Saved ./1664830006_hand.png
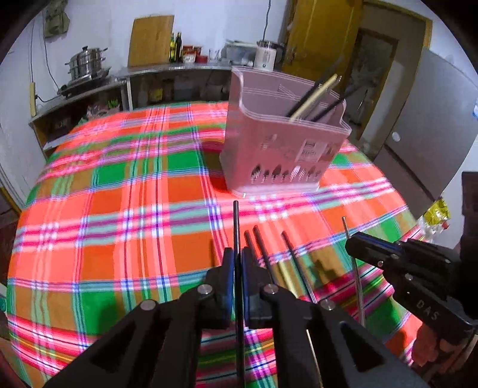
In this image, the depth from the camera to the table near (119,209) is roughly 7 in.
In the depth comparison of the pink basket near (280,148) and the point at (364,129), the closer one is the pink basket near (280,148).
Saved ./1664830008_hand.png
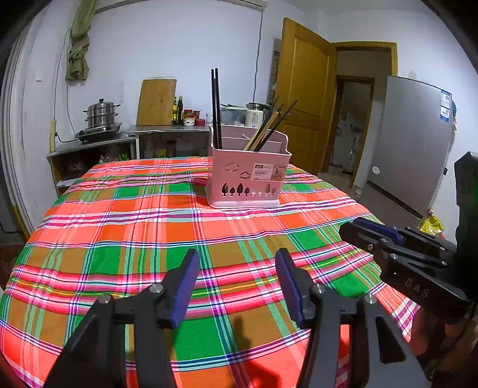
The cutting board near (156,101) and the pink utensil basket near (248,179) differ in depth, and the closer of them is the pink utensil basket.
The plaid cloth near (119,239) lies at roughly 9 in from the camera.
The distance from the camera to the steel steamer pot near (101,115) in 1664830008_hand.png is 37 in.
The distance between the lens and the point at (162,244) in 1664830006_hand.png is 7 in.
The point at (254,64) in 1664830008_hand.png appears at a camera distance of 58 in.
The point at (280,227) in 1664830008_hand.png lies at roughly 12 in from the camera.
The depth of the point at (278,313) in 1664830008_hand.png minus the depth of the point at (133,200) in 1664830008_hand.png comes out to -6 in.
